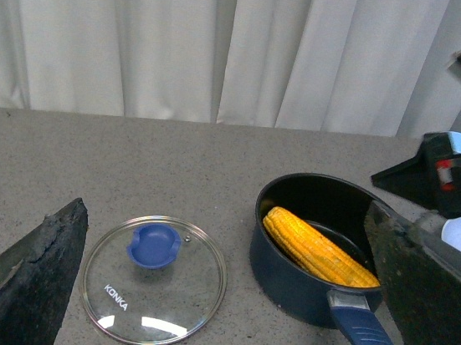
Prompt: What's the left-right separation from the fingertips to the pot @ (333, 205)? (Unit: cm)
Response: right 17.9 cm

Prompt: how far the corn @ (313, 252) from gripper fingers
(Unit: cm)
Response: 31.0 cm

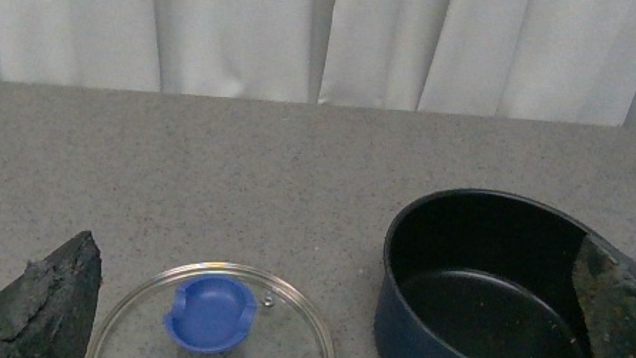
Prompt: What's the left-right separation from the fingertips to the pot @ (482, 335)? (Unit: cm)
Response: right 14.1 cm

